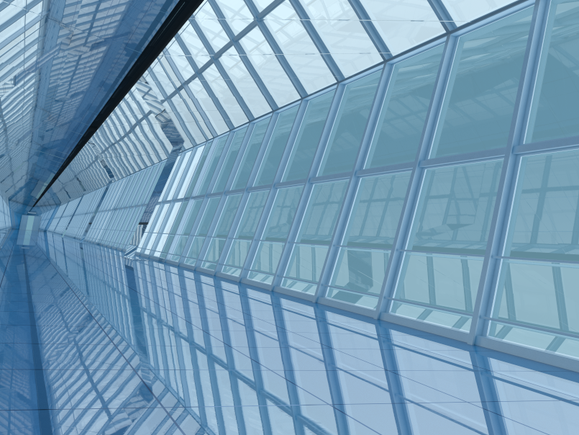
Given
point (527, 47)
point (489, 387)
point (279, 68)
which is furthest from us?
point (279, 68)

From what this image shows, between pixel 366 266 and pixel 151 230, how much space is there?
17999mm

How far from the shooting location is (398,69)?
43.3m

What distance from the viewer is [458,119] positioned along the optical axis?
1774 inches

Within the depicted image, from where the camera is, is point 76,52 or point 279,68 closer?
point 76,52

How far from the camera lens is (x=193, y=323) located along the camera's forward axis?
23.5 feet

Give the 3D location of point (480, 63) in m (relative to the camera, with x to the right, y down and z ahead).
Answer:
(15.12, -11.84, 47.11)

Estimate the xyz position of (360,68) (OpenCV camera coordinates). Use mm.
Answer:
(1471, -2964, 12192)

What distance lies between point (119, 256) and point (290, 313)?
54.8 ft

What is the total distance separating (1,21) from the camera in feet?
30.7

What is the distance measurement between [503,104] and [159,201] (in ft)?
111

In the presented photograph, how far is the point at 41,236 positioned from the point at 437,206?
3210cm

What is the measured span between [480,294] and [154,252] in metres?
16.5

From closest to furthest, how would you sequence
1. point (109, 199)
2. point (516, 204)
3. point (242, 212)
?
point (242, 212) → point (109, 199) → point (516, 204)

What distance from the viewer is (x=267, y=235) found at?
3309 centimetres

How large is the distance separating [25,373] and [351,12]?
5846 millimetres

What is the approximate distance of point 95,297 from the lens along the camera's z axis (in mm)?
8956

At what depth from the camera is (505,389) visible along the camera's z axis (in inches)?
198

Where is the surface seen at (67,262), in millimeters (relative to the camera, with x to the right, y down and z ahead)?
(-5922, 1138, 17109)

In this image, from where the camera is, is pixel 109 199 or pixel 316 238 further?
pixel 109 199

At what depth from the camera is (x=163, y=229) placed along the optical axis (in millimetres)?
22556

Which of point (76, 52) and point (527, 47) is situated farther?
point (76, 52)

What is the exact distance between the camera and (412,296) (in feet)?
133
